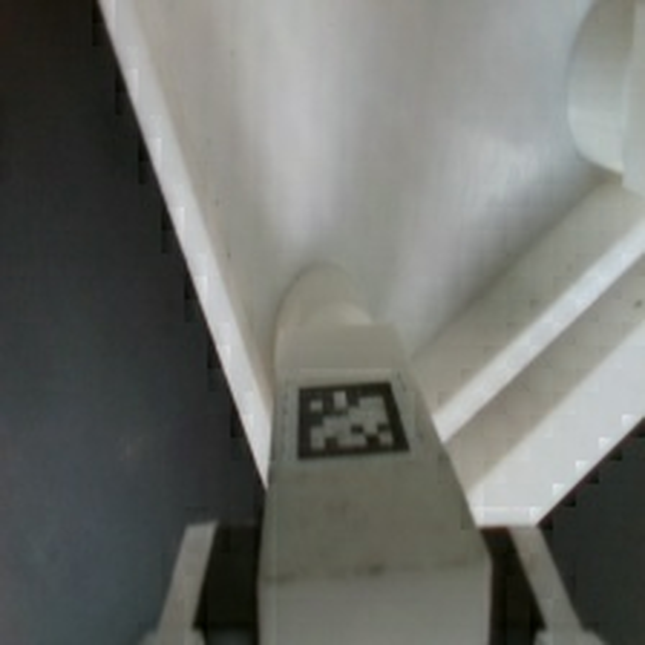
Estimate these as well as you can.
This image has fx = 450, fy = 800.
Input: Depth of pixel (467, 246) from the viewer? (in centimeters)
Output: Roughly 16.0 cm.
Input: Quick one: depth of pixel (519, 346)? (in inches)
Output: Its depth is about 5.8 in.
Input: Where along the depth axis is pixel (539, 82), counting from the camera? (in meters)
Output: Depth: 0.156 m.
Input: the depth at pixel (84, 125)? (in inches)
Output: Pixel (84, 125) sits about 5.2 in away.
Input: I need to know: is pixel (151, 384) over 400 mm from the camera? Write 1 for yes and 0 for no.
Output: 0
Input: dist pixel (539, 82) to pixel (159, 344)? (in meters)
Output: About 0.136 m apart.
